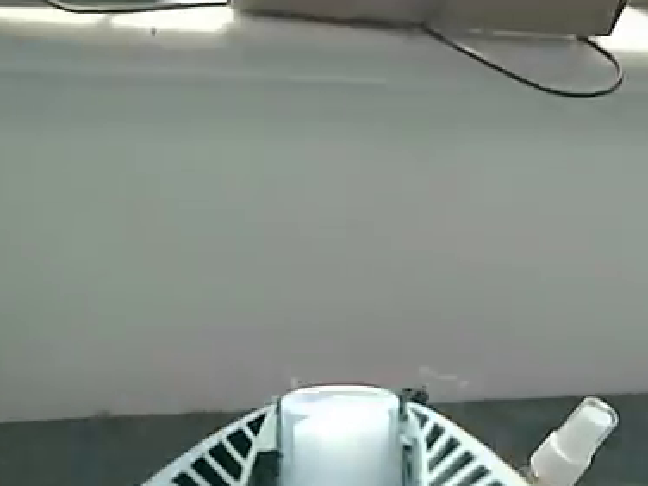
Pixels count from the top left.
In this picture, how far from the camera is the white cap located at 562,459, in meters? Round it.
0.35 meters
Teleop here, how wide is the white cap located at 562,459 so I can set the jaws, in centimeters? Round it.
2 centimeters
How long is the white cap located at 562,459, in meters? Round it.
0.05 meters
